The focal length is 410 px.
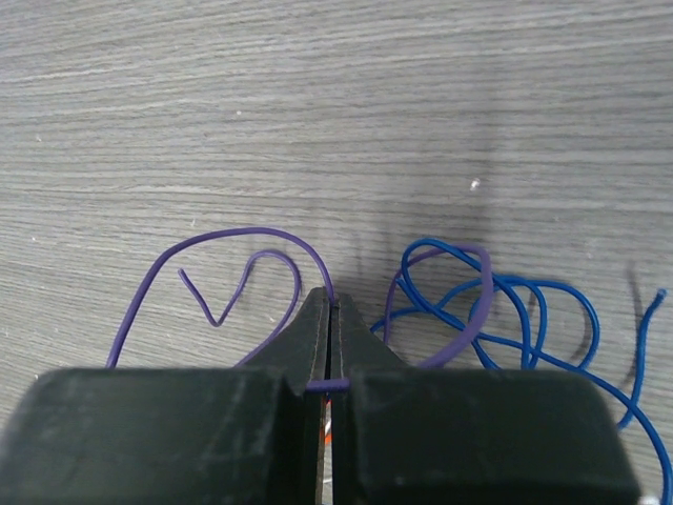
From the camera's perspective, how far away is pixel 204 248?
17.3 cm

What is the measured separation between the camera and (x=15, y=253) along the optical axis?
22.0 centimetres

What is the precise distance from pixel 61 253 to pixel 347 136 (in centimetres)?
16.2

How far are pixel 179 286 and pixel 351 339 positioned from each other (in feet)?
0.36

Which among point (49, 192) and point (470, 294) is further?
point (49, 192)

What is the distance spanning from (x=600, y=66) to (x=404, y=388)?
0.12 m

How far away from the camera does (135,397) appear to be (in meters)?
0.03

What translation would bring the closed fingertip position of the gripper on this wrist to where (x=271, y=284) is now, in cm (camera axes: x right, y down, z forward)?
(-2.3, -0.5, 1.3)

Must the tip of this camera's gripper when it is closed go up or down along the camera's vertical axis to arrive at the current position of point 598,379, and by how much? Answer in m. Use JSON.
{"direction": "down", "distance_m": 0.020}

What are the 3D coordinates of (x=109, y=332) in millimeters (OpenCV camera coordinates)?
(-112, 40, 200)

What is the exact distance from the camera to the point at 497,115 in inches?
4.95

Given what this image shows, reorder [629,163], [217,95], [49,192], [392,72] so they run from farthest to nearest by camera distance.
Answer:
[49,192], [217,95], [392,72], [629,163]

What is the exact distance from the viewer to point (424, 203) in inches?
5.40

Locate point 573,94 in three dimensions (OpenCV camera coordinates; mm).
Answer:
(68, -46, 118)

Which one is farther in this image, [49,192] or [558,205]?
[49,192]

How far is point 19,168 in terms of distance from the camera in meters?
0.21

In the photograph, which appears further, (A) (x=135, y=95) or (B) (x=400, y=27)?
(A) (x=135, y=95)

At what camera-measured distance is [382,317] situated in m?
0.15

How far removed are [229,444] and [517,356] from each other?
12.2 cm

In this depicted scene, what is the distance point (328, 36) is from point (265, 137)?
4.2 cm

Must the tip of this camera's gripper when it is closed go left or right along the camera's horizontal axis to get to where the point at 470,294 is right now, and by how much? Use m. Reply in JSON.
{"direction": "right", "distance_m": 0.046}

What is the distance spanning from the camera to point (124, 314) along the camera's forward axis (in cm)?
19.5

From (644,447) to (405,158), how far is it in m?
0.11

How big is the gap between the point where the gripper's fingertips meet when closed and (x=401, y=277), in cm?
2.7

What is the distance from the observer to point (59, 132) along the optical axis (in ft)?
0.65

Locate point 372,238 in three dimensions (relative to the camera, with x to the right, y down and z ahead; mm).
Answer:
(12, -5, 145)

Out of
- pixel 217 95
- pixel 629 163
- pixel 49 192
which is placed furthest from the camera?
pixel 49 192
